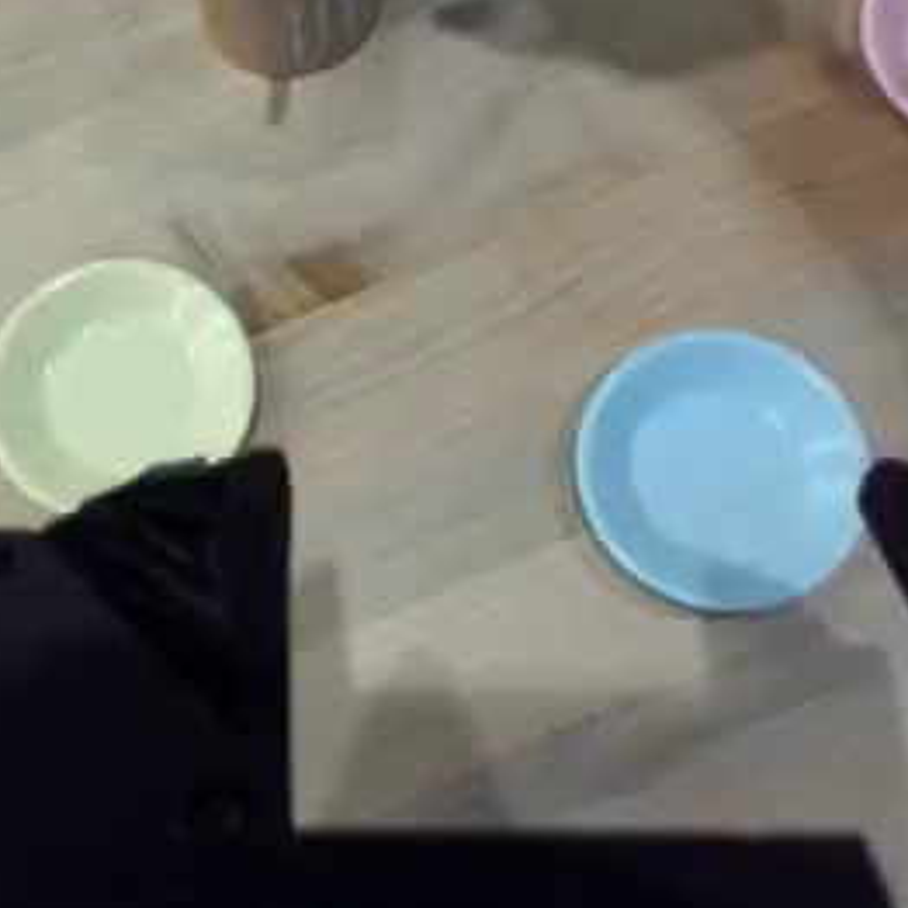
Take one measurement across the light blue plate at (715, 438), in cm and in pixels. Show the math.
Real span ≈ 7.7 cm
Opposite edges: (722, 334), (722, 611)
Apparent span = 611 − 334 = 277 px
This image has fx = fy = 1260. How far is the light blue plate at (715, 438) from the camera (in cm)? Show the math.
Depth = focal length × real span / apparent span = 1260 × 7.7 / 277 = 35.0 cm
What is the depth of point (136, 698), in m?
0.12
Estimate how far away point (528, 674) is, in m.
0.34
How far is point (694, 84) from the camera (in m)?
0.39
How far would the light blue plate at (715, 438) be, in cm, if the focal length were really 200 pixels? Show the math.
Depth = focal length × real span / apparent span = 200 × 7.7 / 277 = 5.6 cm
